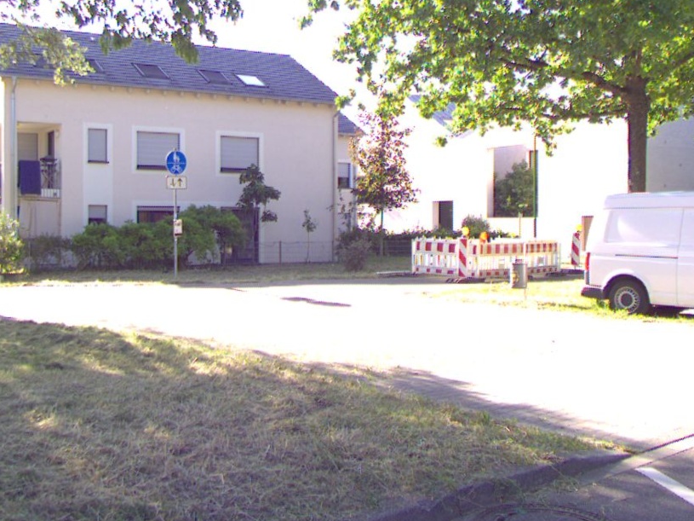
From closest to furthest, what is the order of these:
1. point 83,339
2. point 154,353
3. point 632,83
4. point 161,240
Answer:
point 154,353 < point 83,339 < point 632,83 < point 161,240

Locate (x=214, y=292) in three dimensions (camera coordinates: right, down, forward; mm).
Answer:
(-2739, 634, 17188)

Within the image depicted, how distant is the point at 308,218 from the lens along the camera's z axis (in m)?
34.7

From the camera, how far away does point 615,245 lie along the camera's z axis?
1537cm

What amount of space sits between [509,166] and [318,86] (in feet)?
78.1

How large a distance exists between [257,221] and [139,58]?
8451 mm

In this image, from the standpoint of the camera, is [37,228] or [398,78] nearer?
[398,78]

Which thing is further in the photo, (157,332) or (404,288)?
(404,288)

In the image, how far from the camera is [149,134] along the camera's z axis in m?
32.8

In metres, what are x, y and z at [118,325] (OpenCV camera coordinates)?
(-3.21, 0.88, 11.62)

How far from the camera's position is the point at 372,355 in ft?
32.6

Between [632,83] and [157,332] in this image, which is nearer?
[157,332]

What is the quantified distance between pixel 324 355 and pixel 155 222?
22.2 meters

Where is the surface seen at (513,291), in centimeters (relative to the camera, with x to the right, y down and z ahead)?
(339, 60, 1806)

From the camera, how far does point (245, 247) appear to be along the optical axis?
35662 millimetres

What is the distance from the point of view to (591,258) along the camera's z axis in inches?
617

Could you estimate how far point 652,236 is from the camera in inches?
588

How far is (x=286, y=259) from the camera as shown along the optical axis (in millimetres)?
36464

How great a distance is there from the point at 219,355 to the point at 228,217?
2235cm

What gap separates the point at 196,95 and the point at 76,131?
529 cm

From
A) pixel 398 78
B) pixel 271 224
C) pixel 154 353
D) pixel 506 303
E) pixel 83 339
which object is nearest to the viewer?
pixel 154 353

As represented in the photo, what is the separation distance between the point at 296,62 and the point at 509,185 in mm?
19471

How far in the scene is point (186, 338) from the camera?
1079 cm
